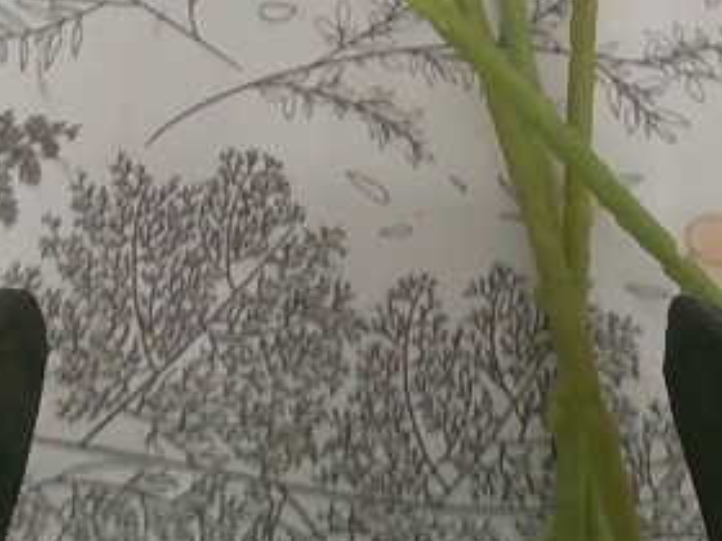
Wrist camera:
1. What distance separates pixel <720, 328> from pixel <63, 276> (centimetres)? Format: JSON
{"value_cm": 11.3}
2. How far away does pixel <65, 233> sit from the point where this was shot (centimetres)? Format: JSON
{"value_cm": 18.3}
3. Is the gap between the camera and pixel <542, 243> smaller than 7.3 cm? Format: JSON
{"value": false}
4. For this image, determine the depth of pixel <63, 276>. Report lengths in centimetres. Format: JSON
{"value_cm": 18.2}
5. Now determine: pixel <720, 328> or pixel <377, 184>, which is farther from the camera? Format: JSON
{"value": "pixel <377, 184>"}
